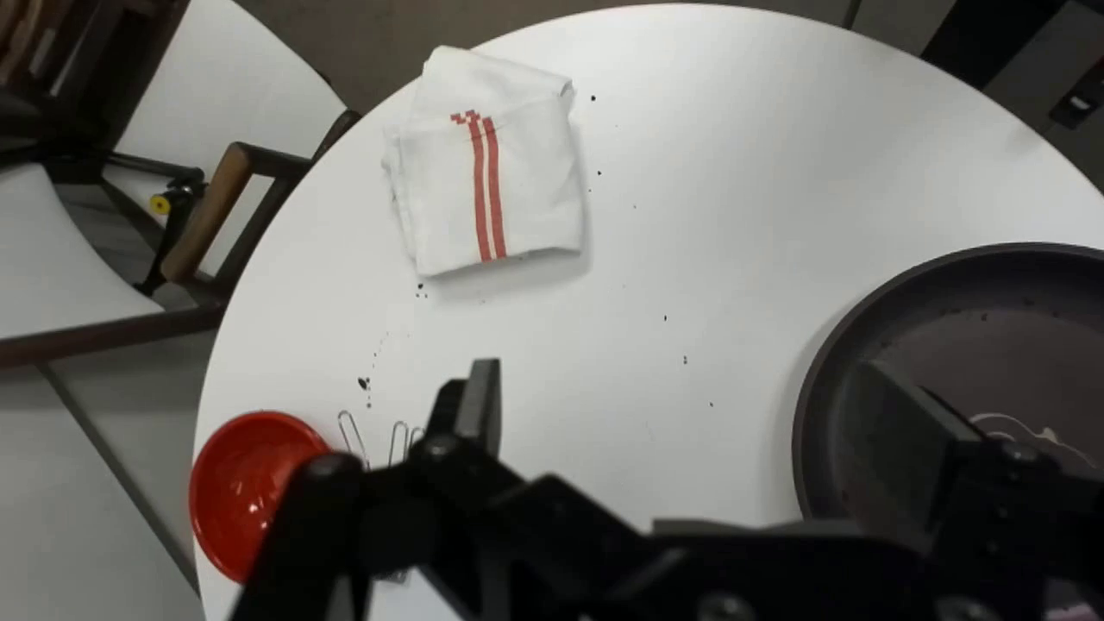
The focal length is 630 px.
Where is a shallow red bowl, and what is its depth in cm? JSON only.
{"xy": [246, 482], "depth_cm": 64.2}
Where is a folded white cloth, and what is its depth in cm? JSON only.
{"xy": [534, 190], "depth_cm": 59.3}
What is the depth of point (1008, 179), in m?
0.51
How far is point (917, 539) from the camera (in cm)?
50.2
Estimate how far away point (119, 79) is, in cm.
126.0
